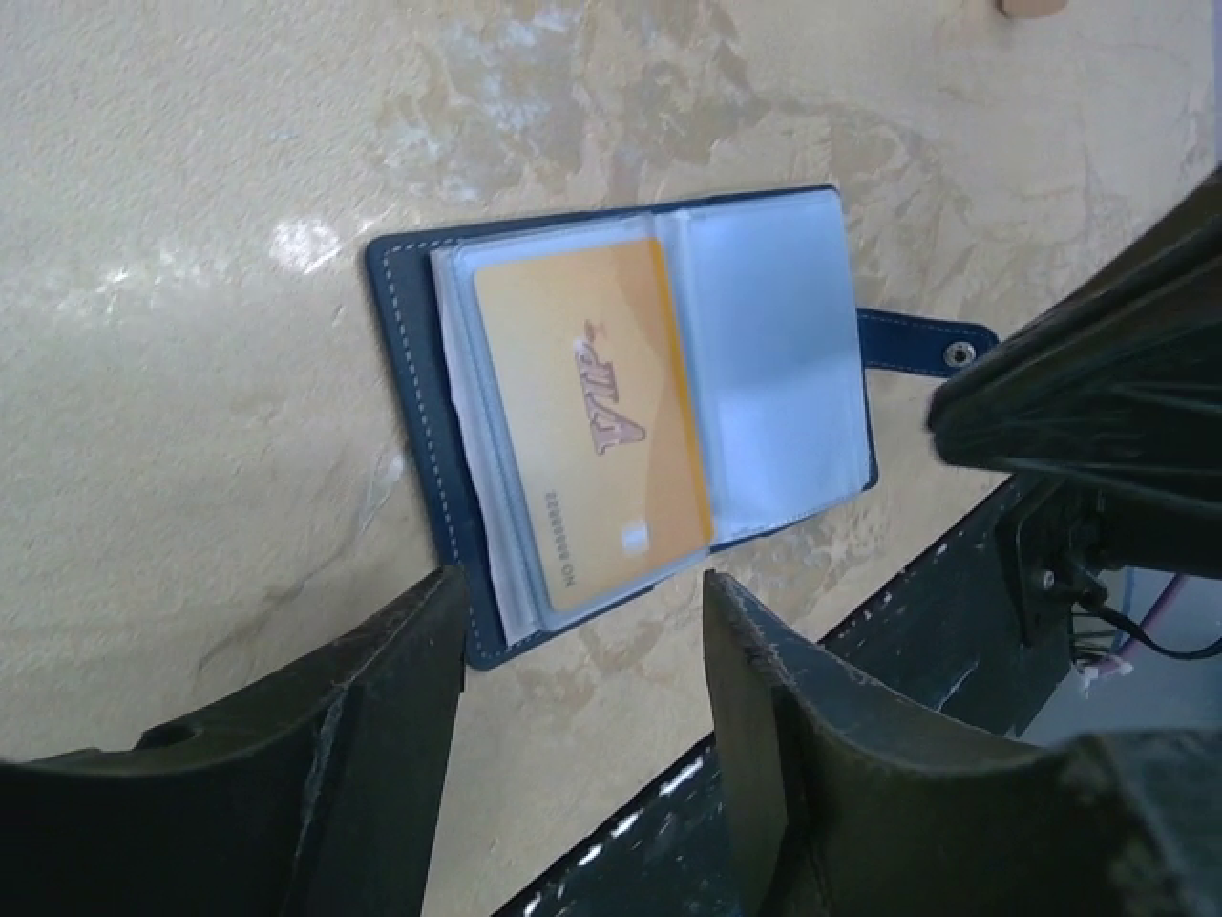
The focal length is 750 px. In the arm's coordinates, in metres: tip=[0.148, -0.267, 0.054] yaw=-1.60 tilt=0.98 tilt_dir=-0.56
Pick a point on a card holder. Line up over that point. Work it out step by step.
Card holder: pixel (774, 381)
Spot straight below the gripper: (502, 563)
Offset right in the image ≈ 0.090 m
Offset up in the image ≈ 0.046 m
Image right, in the arm's axes = (cos(yaw), sin(yaw)) = (cos(-1.60), sin(-1.60)) = (-0.029, -1.000)
Image up, in the arm's axes = (-sin(yaw), cos(yaw)) = (1.000, -0.029)
Move = offset right * image right + offset up * image up = 0.090 * (-0.029, -1.000) + 0.046 * (1.000, -0.029) = (0.043, -0.091) m
Goal = tip + move = (0.148, -0.267) + (0.043, -0.091) = (0.191, -0.358) m
Distance to move = sqrt(0.043^2 + (-0.091)^2) = 0.101 m
Lined up before the move (within 0.02 m)? 0.101 >= 0.02, so no
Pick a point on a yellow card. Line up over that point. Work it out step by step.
Yellow card: pixel (579, 323)
Spot straight below the gripper: (502, 563)
Offset right in the image ≈ 0.019 m
Offset up in the image ≈ 0.057 m
Image right, in the arm's axes = (cos(yaw), sin(yaw)) = (cos(-1.60), sin(-1.60)) = (-0.029, -1.000)
Image up, in the arm's axes = (-sin(yaw), cos(yaw)) = (1.000, -0.029)
Move = offset right * image right + offset up * image up = 0.019 * (-0.029, -1.000) + 0.057 * (1.000, -0.029) = (0.056, -0.021) m
Goal = tip + move = (0.148, -0.267) + (0.056, -0.021) = (0.204, -0.288) m
Distance to move = sqrt(0.056^2 + (-0.021)^2) = 0.060 m
Lined up before the move (within 0.02 m)? 0.060 >= 0.02, so no
